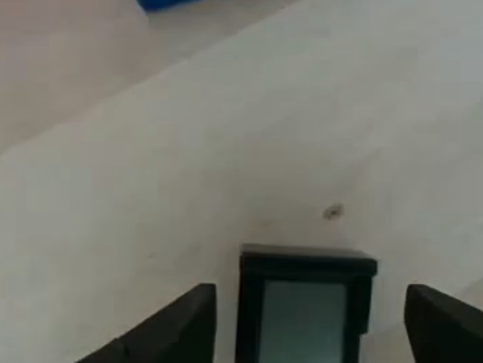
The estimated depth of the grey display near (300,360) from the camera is eleven centimetres.
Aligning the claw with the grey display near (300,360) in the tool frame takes zero centimetres left and one centimetre down.
